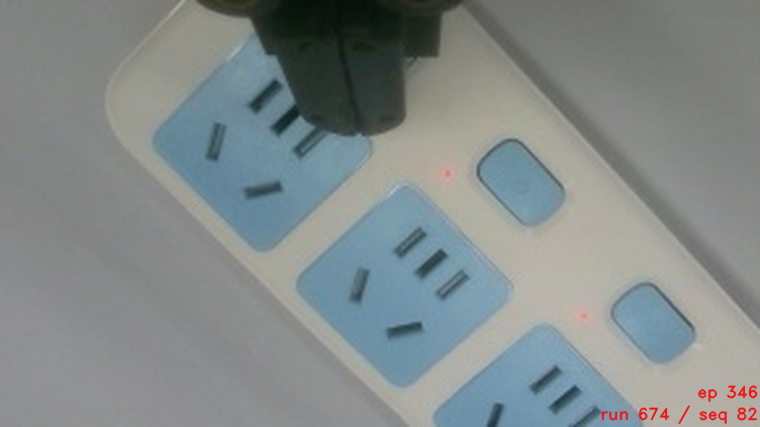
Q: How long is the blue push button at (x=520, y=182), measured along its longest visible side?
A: 2 centimetres.
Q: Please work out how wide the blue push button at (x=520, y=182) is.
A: 1 centimetre.
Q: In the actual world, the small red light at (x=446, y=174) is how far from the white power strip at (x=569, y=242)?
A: 3 centimetres.
